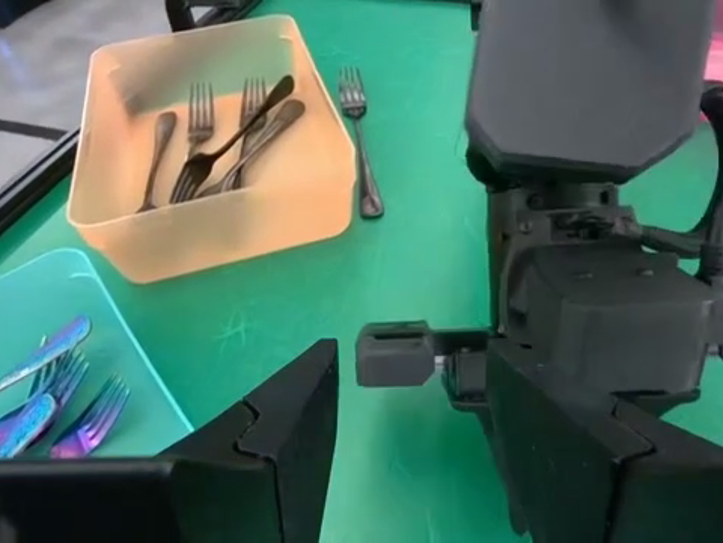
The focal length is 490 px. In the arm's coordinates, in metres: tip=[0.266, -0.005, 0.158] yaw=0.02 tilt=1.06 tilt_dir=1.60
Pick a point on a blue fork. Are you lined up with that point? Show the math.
Blue fork: at (80, 439)
Spot straight below the gripper: (400, 540)
Gap right in the picture ≈ -0.170 m
Gap up in the picture ≈ 0.046 m
Picture right, in the arm's axes = (cos(yaw), sin(yaw)) = (cos(0.02), sin(0.02)) = (1.000, 0.020)
Picture up, in the arm's axes = (-sin(yaw), cos(yaw)) = (-0.020, 1.000)
Move = gap right · picture right + gap up · picture up = -0.170 · (1.000, 0.020) + 0.046 · (-0.020, 1.000) = (-0.171, 0.043) m
New position = tip + move = (0.266, -0.005) + (-0.171, 0.043) = (0.095, 0.038) m
Distance to move = √((-0.171)² + 0.043²) = 0.176 m
Lined up (within 0.02 m)? 0.176 ≥ 0.02, so no
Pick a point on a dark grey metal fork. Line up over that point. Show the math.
Dark grey metal fork: at (351, 80)
Spot straight below the gripper: (400, 540)
Gap right in the picture ≈ -0.032 m
Gap up in the picture ≈ 0.422 m
Picture right, in the arm's axes = (cos(yaw), sin(yaw)) = (cos(0.02), sin(0.02)) = (1.000, 0.020)
Picture up, in the arm's axes = (-sin(yaw), cos(yaw)) = (-0.020, 1.000)
Move = gap right · picture right + gap up · picture up = -0.032 · (1.000, 0.020) + 0.422 · (-0.020, 1.000) = (-0.040, 0.421) m
New position = tip + move = (0.266, -0.005) + (-0.040, 0.421) = (0.226, 0.416) m
Distance to move = √((-0.040)² + 0.421²) = 0.423 m
Lined up before the move (within 0.02 m)? 0.423 ≥ 0.02, so no
